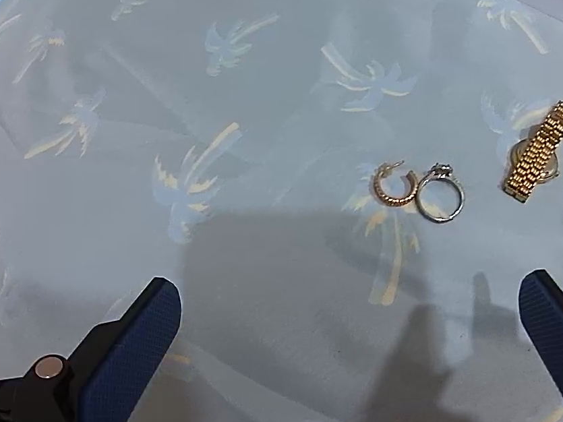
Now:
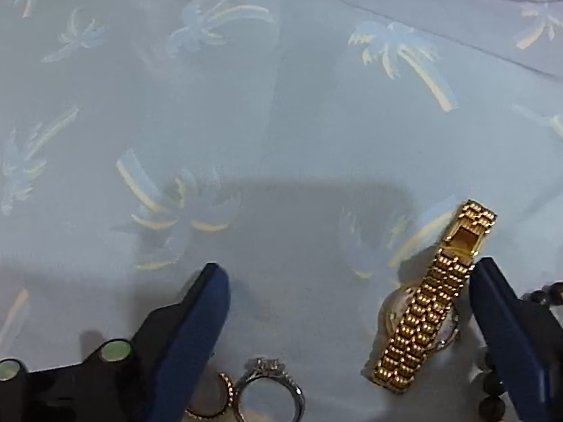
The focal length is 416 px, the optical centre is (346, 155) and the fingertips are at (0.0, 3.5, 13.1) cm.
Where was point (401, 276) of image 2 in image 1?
[521, 135]
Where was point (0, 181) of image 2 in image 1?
[204, 55]
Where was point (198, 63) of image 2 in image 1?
[375, 0]
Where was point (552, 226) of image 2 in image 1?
out of view
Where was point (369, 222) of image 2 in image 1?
[498, 104]
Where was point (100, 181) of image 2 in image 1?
[306, 59]
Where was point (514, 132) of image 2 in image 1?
out of view
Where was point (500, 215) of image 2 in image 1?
out of view
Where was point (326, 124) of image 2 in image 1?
[467, 48]
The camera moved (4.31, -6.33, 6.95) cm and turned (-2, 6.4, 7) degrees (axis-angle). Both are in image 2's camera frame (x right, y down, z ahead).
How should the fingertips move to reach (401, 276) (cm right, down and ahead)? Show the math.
In image 1: (521, 135)
Lens distortion: large, but it has little effect on this depth
With the camera's turn undone = (521, 135) rotated by (2, -6.4, -7) degrees = (465, 104)
Shift in y = 104 − 276 = -172 px
Pixels from centre = 104 − 155 = -51 px
Depth = (focal length × move down − pixels from centre × move ahead) / shift = (416 × (-6.33) − (-51) × 6.95) / (-172) = (-2633.28 − (-354.45)) / (-172) = -2278.83 / (-172) = 13.2 cm
Right of the camera = (x − centre x) × depth / focal length = (401 − 346) × 13.2 / 416 = 1.7 cm
Down from the camera = (y − centre y) × depth / focal length = (276 − 155) × 13.2 / 416 = 3.8 cm
Offset = (right, down, depth) − fingertips = (1.7, 3.8, 13.2) − (0.0, 3.5, 13.1) = (1.7, 0.3, 0.1) cm
If I closed now, would that point be between the fingertips? yes
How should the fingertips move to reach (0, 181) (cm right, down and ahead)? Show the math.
In image 1: (204, 55)
Lens distortion: too large to triangulate
Depth by eye ≈ 13.6 cm
Right of the camera ≈ -15.3 cm
Down from the camera ≈ 1.1 cm
Offset = (right, down, depth) − fingertips = (-15.3, 1.1, 13.6) − (0.0, 3.5, 13.1) = (-15.3, -2.4, 0.5) cm
If I closed now, would that point be between the fingertips? no
